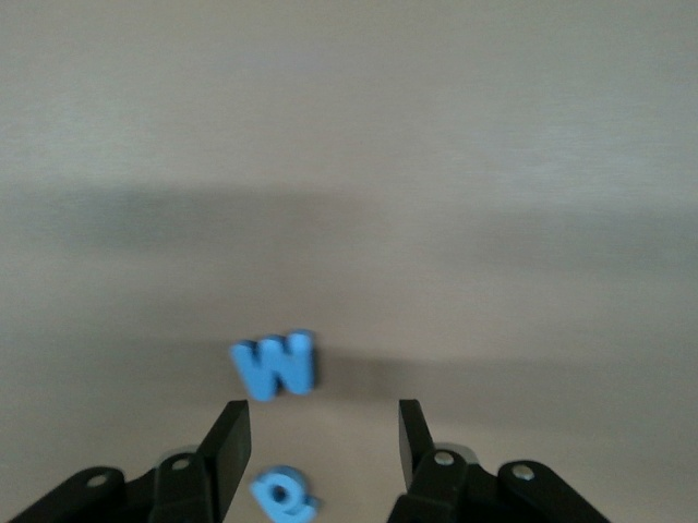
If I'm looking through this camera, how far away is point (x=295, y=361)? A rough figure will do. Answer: It's roughly 21cm from the lens.
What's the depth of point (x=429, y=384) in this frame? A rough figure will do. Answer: Estimated at 22cm.
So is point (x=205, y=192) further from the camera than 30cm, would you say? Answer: No
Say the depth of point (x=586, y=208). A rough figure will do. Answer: The depth is 20cm.
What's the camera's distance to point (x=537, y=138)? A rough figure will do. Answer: The depth is 19cm.
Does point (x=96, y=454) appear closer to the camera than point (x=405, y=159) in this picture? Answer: No
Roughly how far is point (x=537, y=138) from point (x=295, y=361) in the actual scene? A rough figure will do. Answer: The distance is about 16cm.
